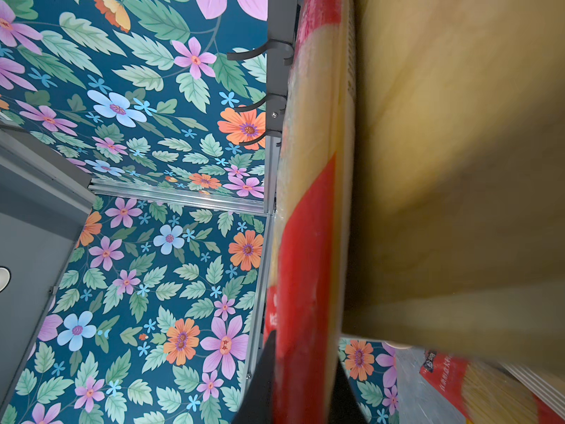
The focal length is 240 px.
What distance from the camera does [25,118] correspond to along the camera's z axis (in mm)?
511

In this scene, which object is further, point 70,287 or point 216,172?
point 70,287

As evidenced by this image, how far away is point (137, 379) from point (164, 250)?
308mm

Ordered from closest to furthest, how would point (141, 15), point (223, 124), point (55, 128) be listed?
point (141, 15)
point (223, 124)
point (55, 128)

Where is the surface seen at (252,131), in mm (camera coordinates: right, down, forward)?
(-57, -150, 471)

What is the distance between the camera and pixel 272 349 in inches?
3.18

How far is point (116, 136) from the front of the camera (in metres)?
0.532

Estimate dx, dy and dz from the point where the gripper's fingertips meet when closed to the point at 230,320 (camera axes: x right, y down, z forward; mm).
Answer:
(-152, 243, 606)

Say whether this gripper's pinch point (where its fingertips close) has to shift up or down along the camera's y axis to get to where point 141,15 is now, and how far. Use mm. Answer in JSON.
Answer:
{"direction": "up", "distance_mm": 275}

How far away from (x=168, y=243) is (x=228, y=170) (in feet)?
1.051

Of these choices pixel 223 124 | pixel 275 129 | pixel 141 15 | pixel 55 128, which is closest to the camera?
pixel 141 15

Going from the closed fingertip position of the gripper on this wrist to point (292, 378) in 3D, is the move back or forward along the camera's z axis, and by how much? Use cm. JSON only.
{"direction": "back", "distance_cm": 3.9}

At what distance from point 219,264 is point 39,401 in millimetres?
487

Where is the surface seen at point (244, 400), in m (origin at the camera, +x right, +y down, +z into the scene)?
(-0.009, 0.045, 0.063)

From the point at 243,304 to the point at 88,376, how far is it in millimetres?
400

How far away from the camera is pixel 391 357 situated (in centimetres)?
70.0

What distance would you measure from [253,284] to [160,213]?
36.6cm

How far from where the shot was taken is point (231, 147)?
52.7 cm

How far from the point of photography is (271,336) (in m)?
0.088

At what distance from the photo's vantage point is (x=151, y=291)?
0.711 m

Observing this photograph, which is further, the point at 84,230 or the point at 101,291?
the point at 84,230

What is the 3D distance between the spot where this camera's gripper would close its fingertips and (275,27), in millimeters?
290

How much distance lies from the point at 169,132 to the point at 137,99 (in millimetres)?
83

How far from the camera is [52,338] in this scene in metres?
0.662

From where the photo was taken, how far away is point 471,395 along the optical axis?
1.177 ft

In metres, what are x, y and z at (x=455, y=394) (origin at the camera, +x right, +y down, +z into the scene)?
(0.288, 0.286, 0.386)
